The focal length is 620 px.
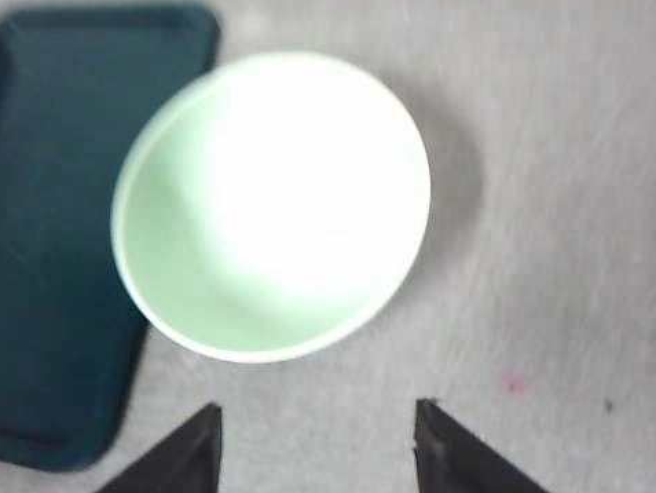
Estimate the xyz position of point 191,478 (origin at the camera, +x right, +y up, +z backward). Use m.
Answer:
(-0.022, -0.037, -0.098)

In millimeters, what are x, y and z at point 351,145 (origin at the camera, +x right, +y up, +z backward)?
(11, 49, -305)

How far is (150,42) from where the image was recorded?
1.201 feet

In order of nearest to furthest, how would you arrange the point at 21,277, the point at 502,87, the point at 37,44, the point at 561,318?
1. the point at 561,318
2. the point at 502,87
3. the point at 21,277
4. the point at 37,44

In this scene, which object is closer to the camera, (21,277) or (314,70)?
(314,70)

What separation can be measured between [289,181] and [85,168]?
117 millimetres

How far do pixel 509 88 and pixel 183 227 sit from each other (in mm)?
174

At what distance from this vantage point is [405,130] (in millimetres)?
273

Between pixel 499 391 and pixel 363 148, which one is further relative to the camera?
pixel 363 148

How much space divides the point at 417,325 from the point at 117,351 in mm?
147

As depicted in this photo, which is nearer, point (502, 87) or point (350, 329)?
point (350, 329)

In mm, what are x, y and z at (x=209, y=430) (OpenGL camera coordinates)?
(-21, -33, -109)

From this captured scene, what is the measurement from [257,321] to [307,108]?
0.11 m

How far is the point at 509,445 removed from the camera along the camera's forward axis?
25.5 cm

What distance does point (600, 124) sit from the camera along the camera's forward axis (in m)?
0.29

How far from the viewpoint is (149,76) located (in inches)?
14.09

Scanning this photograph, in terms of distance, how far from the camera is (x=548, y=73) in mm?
308

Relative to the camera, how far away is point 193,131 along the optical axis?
303mm

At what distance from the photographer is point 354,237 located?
11.90 inches

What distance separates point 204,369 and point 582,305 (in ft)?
0.57

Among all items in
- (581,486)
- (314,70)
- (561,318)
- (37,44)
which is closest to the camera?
(581,486)

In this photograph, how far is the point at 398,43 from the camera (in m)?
0.33

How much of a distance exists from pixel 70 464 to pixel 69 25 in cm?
26.0
